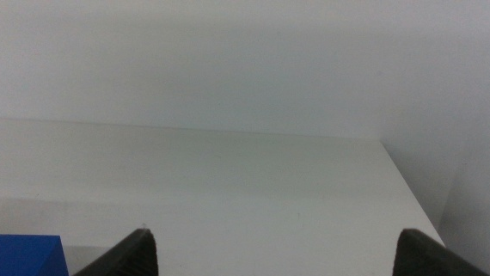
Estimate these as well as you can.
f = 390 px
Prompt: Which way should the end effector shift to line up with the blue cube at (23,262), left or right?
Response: left

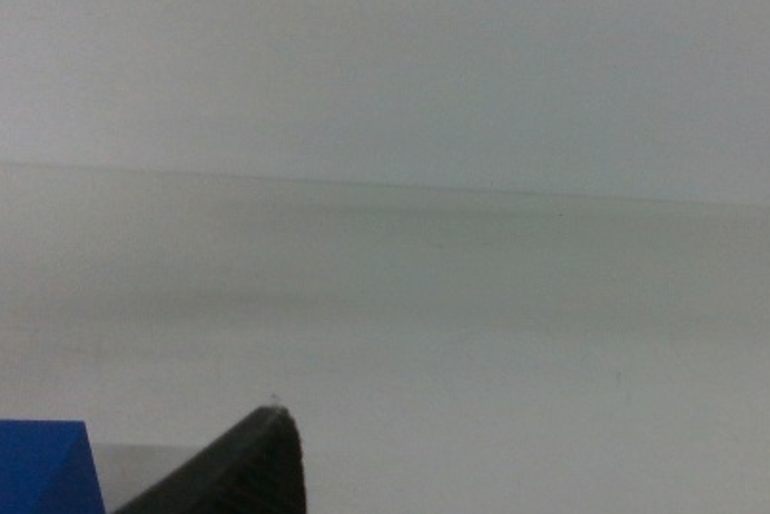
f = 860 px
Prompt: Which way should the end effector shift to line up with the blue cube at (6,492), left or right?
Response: left

